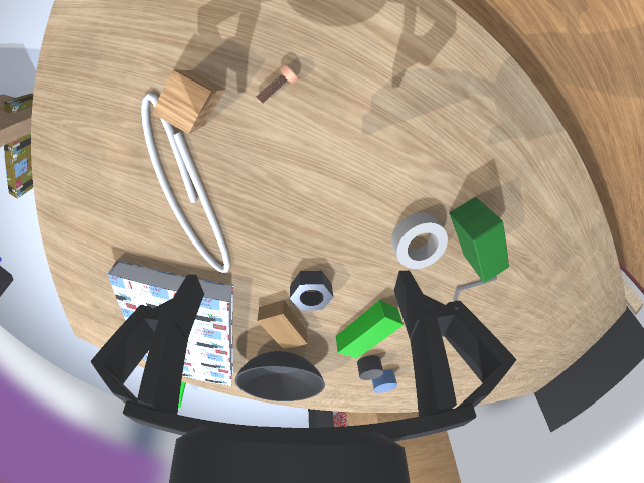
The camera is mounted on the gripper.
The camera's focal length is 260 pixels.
What distance is the bolt located at [276, 85] from the camera at?
1: 7.7 centimeters 2: 15.5 centimeters 3: 3.9 centimeters 4: 30.9 centimeters
2
How much extra depth does the block located at [282, 325] have over the cube located at [187, 100]?
1: 29.2 centimeters 2: 7.3 centimeters 3: 3.6 centimeters 4: 14.6 centimeters
4
Please verify whether the lens is less than 58 centimeters from the nut located at [311, 297].
1: Yes 2: No
1
Please verify whether the lens is less than 10 centimeters from the surface at [183, 188].
1: Yes 2: No
2
does the surface at [575, 284] exceed 15 centimeters in distance from the camera
1: No 2: Yes
2
Depth check: which is nearer the camera, the surface at [200, 139] or the surface at [305, 208]?
1: the surface at [305, 208] 2: the surface at [200, 139]
2
